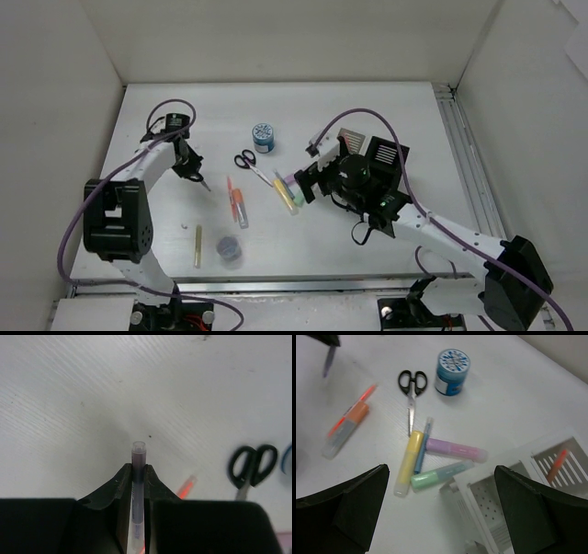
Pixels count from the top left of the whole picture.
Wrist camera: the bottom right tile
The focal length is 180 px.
Q1. lateral offset of the markers seen at [408, 462] from the gripper fingers? I need it in inches. Leave out the unit. Positive means right.
A1. -2.3

Q2. What's the approach-axis offset to the markers seen at [408, 462] from the fingertips? I need it in inches. Leave out the unit.
A2. 3.9

